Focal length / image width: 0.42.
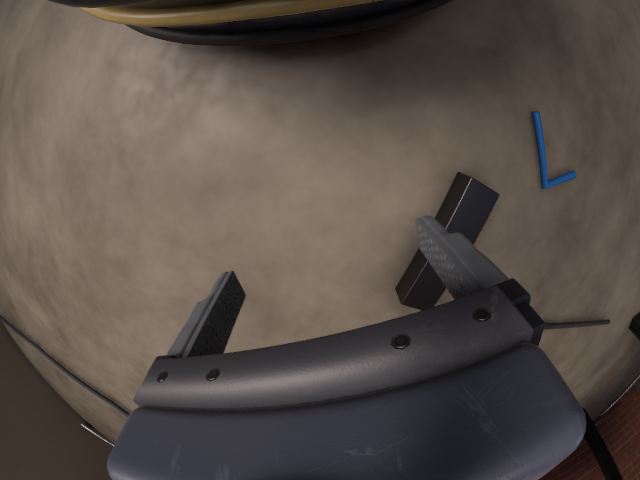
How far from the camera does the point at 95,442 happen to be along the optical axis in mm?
898

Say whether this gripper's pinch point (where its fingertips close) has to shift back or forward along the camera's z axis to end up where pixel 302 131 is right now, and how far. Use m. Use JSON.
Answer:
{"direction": "forward", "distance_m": 0.189}

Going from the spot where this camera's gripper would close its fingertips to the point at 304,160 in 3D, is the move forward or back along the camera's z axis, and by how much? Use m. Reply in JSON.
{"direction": "forward", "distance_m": 0.205}

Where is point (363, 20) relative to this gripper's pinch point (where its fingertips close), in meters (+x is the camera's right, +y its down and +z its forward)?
(0.040, -0.229, 0.047)

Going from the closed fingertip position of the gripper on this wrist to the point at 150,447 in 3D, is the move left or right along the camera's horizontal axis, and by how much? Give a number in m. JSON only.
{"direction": "left", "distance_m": 0.044}

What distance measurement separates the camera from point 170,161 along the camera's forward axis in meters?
0.360

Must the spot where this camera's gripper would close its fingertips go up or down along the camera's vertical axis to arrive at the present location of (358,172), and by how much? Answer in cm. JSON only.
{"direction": "up", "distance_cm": 10.6}

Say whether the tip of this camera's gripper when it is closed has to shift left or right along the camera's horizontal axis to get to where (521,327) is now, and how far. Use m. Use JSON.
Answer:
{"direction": "right", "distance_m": 0.042}

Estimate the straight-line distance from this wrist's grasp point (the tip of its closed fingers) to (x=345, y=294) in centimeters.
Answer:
30.7

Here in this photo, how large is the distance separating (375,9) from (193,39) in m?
0.190

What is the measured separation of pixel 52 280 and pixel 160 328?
391 millimetres

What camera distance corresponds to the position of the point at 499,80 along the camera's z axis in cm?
29.6

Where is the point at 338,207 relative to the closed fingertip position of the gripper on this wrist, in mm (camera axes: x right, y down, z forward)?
(24, -59, 232)

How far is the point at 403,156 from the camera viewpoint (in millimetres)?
355

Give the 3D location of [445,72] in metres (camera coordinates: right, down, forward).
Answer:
(0.177, -0.237, 0.301)

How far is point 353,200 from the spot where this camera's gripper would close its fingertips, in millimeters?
242

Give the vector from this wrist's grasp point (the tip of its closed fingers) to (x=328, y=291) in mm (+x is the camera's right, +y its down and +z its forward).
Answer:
(11, 75, 292)

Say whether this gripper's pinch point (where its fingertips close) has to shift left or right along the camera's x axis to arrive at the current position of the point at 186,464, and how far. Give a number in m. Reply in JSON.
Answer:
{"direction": "left", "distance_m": 0.031}

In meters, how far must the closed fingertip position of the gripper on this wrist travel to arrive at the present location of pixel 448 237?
0.071

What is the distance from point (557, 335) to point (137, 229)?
104.3 centimetres
